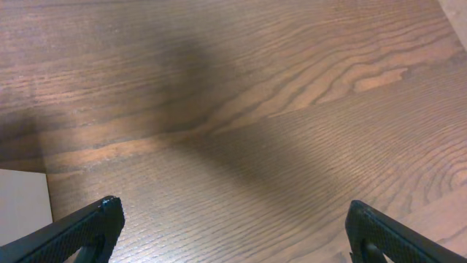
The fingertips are 17.1 centimetres off the table.
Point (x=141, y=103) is 0.0 centimetres above the table.
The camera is 26.9 centimetres above the table.
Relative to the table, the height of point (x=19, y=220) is 4.5 centimetres.
